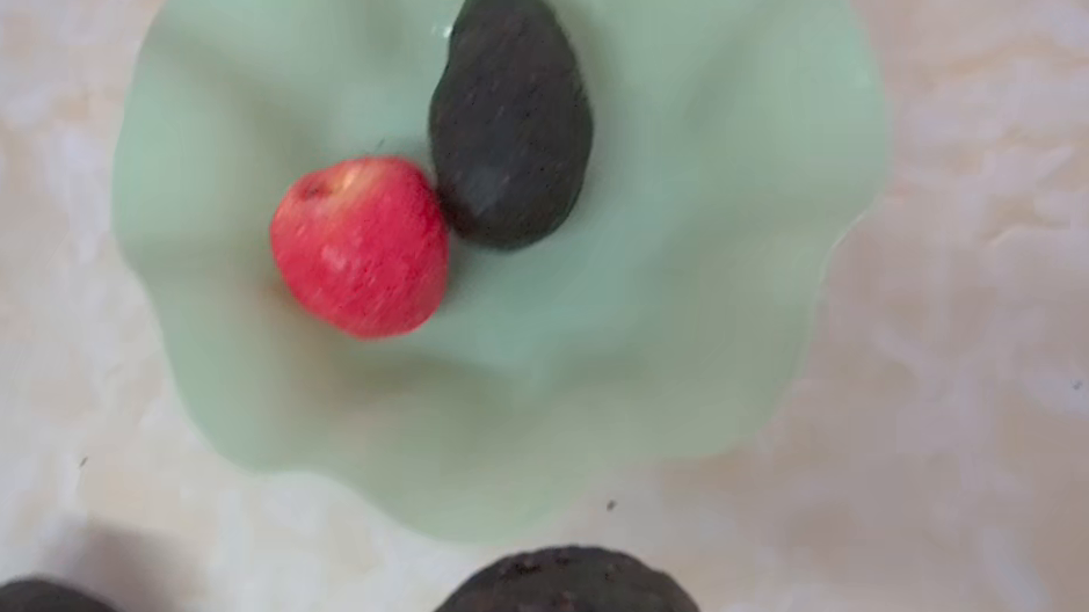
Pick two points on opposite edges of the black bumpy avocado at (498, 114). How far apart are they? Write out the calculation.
True size: about 5.1 cm
Edges: (429, 114), (592, 114)
Apparent size = 592 - 429 = 163 px
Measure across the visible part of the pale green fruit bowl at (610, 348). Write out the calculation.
True size: about 21.2 cm
Edges: (147, 288), (853, 12)
Apparent size = sqrt((853 - 147)^2 + (288 - 12)^2) = 758 px
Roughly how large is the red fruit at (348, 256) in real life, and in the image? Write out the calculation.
True size: about 5.3 cm
Edges: (284, 280), (444, 221)
Apparent size = sqrt((444 - 284)^2 + (280 - 221)^2) = 171 px
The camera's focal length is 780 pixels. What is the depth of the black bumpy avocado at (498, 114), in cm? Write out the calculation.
Distance from the camera = focal length * true size / apparent size = 780 * 5.1 / 163 = 24.4 cm
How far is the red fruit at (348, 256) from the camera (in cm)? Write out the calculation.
Distance from the camera = focal length * true size / apparent size = 780 * 5.3 / 171 = 24.2 cm
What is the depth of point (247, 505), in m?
0.274
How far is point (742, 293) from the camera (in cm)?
22.2
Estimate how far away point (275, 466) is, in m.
0.210
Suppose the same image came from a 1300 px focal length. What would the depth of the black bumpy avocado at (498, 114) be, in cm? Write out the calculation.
Distance from the camera = focal length * true size / apparent size = 1300 * 5.1 / 163 = 40.7 cm
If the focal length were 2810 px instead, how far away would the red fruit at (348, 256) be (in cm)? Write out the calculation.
Distance from the camera = focal length * true size / apparent size = 2810 * 5.3 / 171 = 87.1 cm
